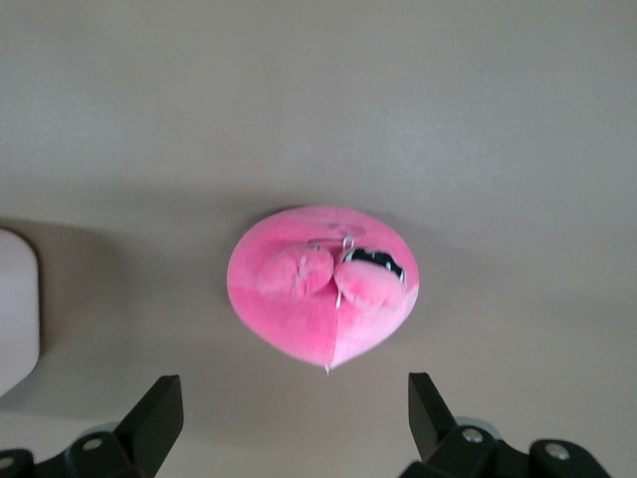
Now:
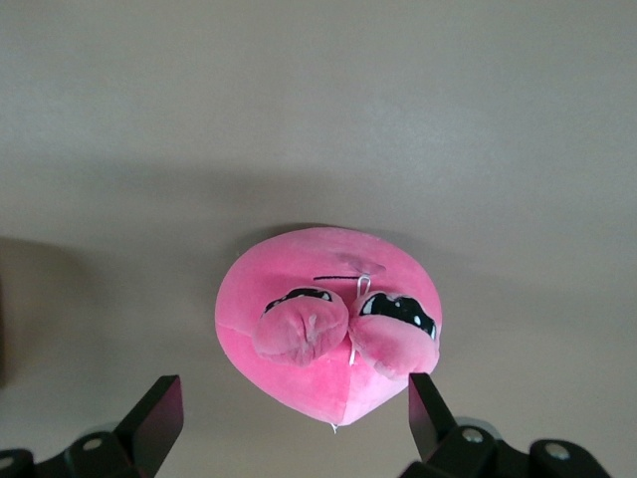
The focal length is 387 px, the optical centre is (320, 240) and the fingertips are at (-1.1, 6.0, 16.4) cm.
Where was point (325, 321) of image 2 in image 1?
[314, 261]
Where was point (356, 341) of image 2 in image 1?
[340, 281]
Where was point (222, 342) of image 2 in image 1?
[233, 300]
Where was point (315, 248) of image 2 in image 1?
[309, 219]
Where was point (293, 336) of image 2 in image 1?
[289, 274]
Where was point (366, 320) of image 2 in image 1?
[347, 264]
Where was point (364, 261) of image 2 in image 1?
[349, 227]
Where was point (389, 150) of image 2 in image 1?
[373, 142]
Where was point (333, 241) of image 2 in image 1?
[325, 214]
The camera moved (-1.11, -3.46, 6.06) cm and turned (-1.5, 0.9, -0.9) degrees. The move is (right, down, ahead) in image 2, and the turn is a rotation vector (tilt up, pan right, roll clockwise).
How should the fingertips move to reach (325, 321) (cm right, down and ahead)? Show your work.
Same point in image 1: (314, 261)
Lens distortion: small
Without the rotation = (314, 261) rotated by (1.5, -0.9, 0.9) degrees = (308, 251)
Disparity in y = 251 − 321 = -70 px
Pixels from centre = 251 − 240 = 11 px
Depth = (focal length × move down − pixels from centre × move ahead) / disparity = (387 × (-3.46) − 11 × 6.06) / (-70) = (-1339.02 − 66.66) / (-70) = -1405.68 / (-70) = 20.1 cm
Right of the camera = (x − centre x) × depth / focal length = (325 − 320) × 20.1 / 387 = 0.3 cm
Down from the camera = (y − centre y) × depth / focal length = (321 − 240) × 20.1 / 387 = 4.2 cm
From the fingertips = (right, down, depth) − fingertips = (0.3, 4.2, 20.1) − (-1.1, 6.0, 16.4) = (1.4, -1.8, 3.7) cm
Is that point where the fingertips would close? no
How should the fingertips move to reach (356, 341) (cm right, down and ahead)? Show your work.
Same point in image 1: (340, 281)
Lens distortion: small
Without the rotation = (340, 281) rotated by (1.5, -0.9, 0.9) degrees = (333, 271)
Disparity in y = 271 − 341 = -70 px
Pixels from centre = 271 − 240 = 31 px
Depth = (focal length × move down − pixels from centre × move ahead) / disparity = (387 × (-3.46) − 31 × 6.06) / (-70) = (-1339.02 − 187.86) / (-70) = -1526.88 / (-70) = 21.8 cm
Right of the camera = (x − centre x) × depth / focal length = (356 − 320) × 21.8 / 387 = 2.0 cm
Down from the camera = (y − centre y) × depth / focal length = (341 − 240) × 21.8 / 387 = 5.7 cm
From the fingertips = (right, down, depth) − fingertips = (2.0, 5.7, 21.8) − (-1.1, 6.0, 16.4) = (3.1, -0.3, 5.4) cm
Is that point where the fingertips would close? no
